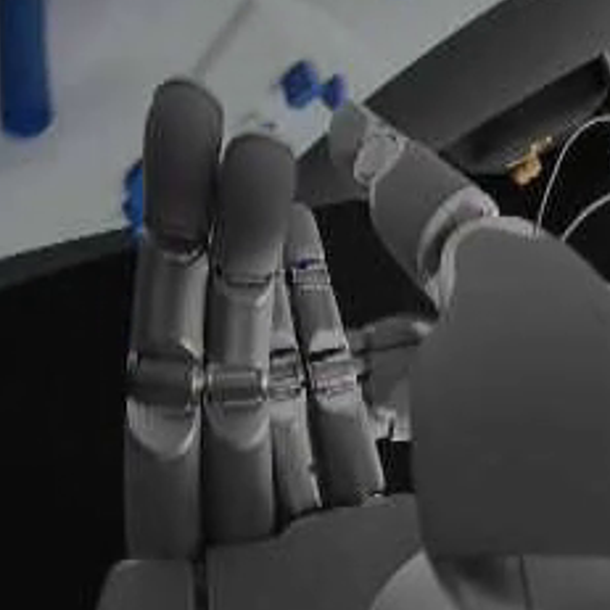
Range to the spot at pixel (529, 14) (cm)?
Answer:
It's about 24.1 cm away.
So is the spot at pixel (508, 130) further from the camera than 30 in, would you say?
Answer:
Yep.
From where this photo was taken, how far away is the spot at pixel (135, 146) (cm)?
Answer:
About 20.7 cm.
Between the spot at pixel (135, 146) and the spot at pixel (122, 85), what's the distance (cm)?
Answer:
Best guess: 5.5 cm.
